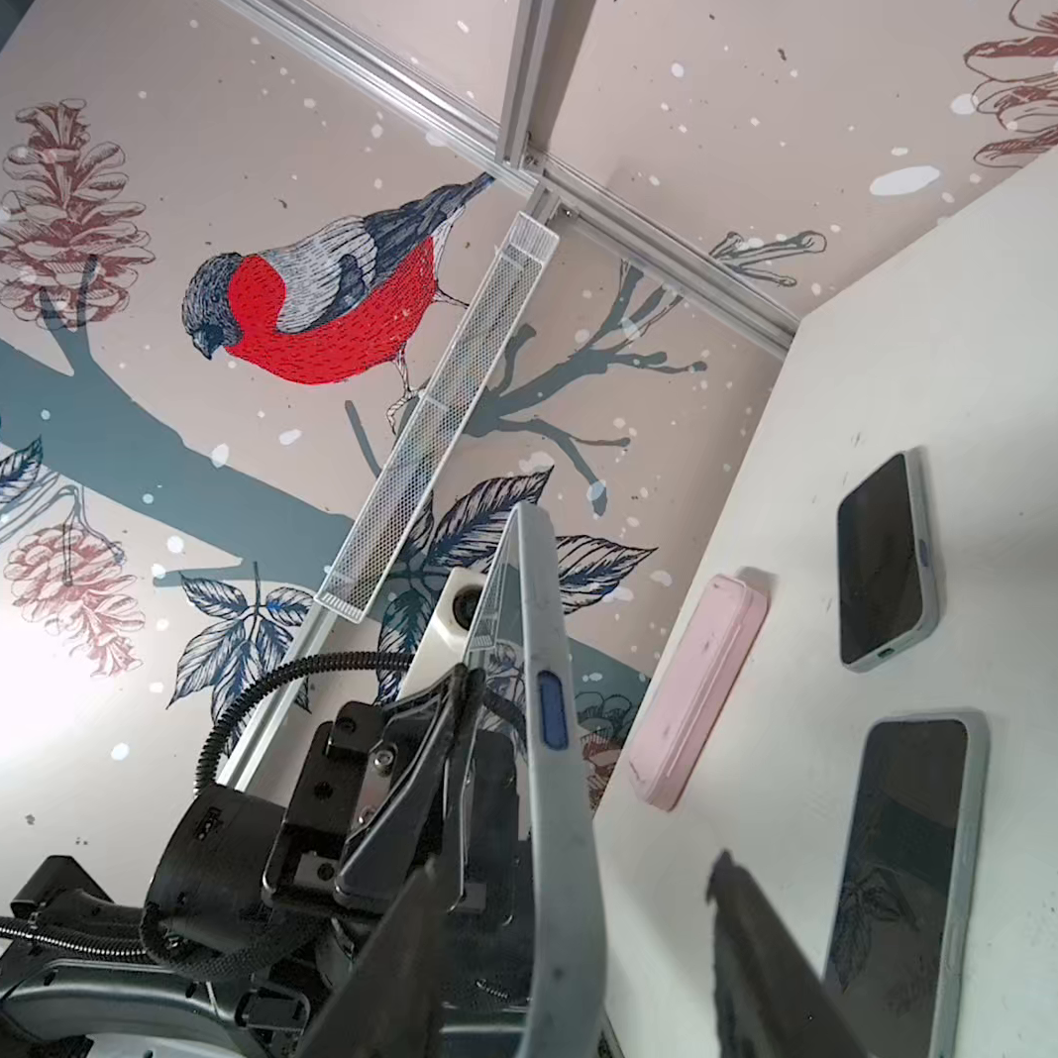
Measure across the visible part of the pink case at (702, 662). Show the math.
Physical span: about 20.0 cm
Endpoints: (640, 795), (741, 581)
Span in pixels = sqrt((741 - 640)^2 + (795 - 581)^2) = 237 px
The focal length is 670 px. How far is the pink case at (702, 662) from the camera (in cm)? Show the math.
Depth = focal length * physical span / span in pixels = 670 * 20.0 / 237 = 56.5 cm
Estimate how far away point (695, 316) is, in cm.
88.9
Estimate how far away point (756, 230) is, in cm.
77.3
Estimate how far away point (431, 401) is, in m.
0.76
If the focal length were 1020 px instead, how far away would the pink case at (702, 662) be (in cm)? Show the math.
Depth = focal length * physical span / span in pixels = 1020 * 20.0 / 237 = 86.1 cm
